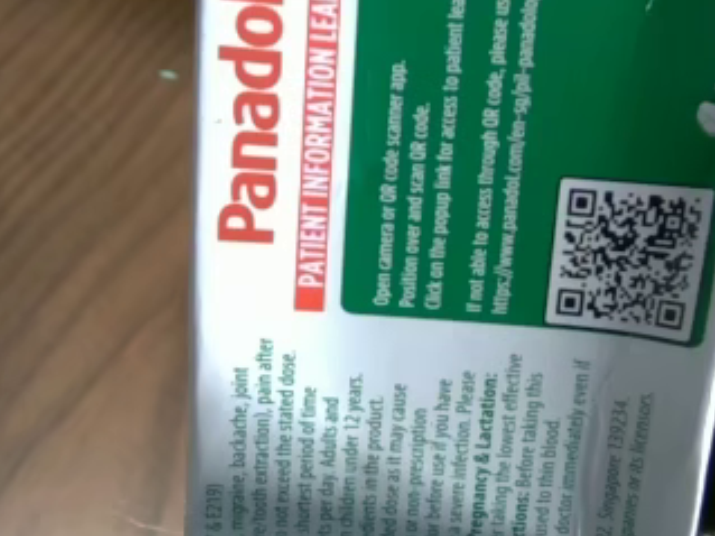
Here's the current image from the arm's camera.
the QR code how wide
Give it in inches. 0.5
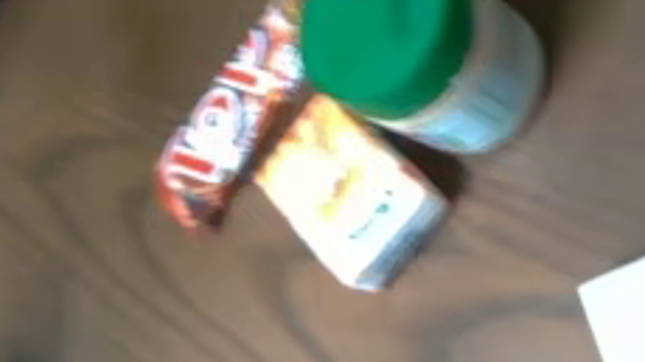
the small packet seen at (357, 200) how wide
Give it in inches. 2.1
